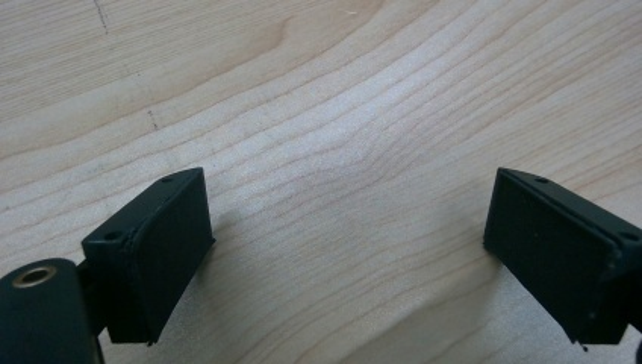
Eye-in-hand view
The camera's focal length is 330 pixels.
Operator: When you look at this picture and think about how far things are from the camera, which would you say is nearer, point (423,179) or point (545,182)?
Robot: Pretty sure it's point (545,182).
Operator: Which is nearer to us in this shot, point (424,299) or point (55,122)?
Robot: Point (424,299) is in front.
Operator: How far apart are point (545,182) and point (424,299) in real space, point to point?
Robot: Close to 4.4 centimeters.
Operator: Quick check: how far is point (44,134) from point (55,122)?
Robot: Roughly 0.6 centimeters.
